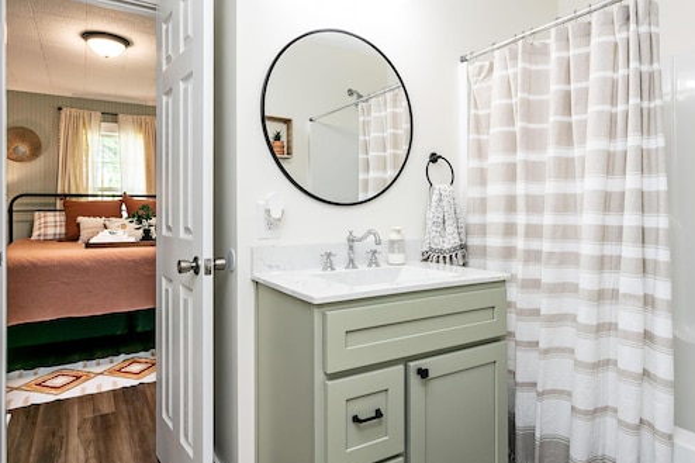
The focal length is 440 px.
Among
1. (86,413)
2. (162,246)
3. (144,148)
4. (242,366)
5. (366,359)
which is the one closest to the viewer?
(366,359)

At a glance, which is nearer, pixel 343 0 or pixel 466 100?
pixel 343 0

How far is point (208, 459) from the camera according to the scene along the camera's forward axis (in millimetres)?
1490

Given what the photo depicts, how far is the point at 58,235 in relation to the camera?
496cm

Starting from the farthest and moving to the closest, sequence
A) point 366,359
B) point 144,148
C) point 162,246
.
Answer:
1. point 144,148
2. point 162,246
3. point 366,359

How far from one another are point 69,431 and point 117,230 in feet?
8.88

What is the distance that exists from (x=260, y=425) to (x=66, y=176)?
5.12 metres

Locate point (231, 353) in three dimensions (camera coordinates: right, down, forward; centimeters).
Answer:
(-45, 47, 167)

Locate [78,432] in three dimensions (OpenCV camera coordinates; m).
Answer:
(-1.41, 1.05, 2.28)

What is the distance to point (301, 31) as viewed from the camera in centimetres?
173

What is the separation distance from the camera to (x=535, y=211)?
1883mm

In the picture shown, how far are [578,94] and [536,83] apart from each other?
0.24m

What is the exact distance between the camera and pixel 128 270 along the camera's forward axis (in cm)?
344

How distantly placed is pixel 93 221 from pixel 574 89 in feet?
15.8

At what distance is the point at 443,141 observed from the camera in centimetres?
216

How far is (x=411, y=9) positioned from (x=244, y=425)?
6.37 feet

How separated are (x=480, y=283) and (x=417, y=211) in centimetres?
57

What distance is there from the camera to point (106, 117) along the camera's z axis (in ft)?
18.4

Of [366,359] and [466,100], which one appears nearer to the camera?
[366,359]

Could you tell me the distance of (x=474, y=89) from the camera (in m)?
2.10

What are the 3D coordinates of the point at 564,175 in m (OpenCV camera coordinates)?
(0.86, -0.23, 1.76)

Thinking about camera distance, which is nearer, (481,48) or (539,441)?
(539,441)

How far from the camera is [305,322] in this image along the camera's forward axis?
1313mm
